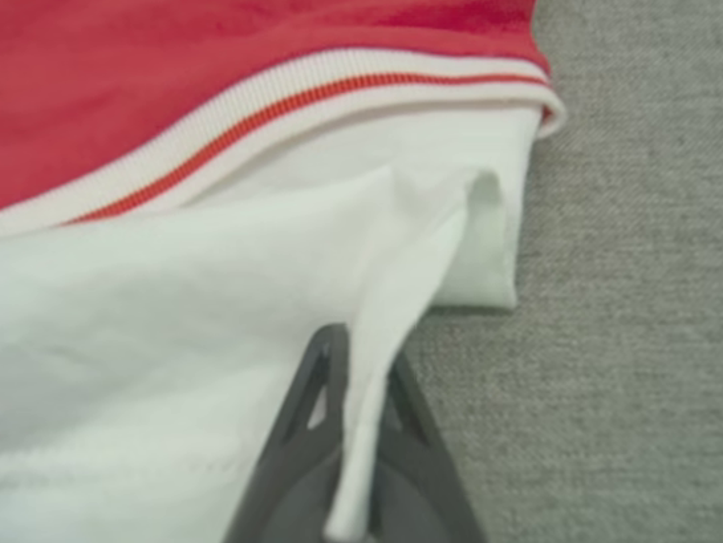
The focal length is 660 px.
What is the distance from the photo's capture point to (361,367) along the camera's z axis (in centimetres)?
9.1

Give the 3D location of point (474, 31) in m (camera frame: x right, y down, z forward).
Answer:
(0.023, -0.050, 0.140)

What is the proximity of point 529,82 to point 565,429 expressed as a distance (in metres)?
0.060

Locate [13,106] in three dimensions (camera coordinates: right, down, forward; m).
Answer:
(-0.076, -0.036, 0.139)

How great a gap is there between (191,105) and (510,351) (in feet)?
0.250

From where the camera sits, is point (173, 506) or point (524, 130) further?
point (524, 130)

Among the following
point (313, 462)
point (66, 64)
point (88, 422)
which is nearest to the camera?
point (313, 462)

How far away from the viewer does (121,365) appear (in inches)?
3.95

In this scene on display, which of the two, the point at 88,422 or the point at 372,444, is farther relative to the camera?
the point at 88,422

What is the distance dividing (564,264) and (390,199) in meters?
0.033

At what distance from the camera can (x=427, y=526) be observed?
6.8 centimetres

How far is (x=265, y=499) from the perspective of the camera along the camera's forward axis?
7.1 centimetres

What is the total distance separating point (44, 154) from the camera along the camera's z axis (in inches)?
5.14

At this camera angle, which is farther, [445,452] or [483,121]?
[483,121]

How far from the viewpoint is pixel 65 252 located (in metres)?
0.100

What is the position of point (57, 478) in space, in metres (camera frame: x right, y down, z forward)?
(-0.047, 0.032, 0.097)

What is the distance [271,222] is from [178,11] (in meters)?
0.076

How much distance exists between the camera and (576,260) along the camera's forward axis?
114mm

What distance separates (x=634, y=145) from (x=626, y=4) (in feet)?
0.144

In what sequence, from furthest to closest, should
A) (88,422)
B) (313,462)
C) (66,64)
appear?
(66,64)
(88,422)
(313,462)

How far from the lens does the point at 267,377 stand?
0.337 feet

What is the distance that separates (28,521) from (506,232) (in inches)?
3.41

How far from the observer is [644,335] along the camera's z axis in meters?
0.106
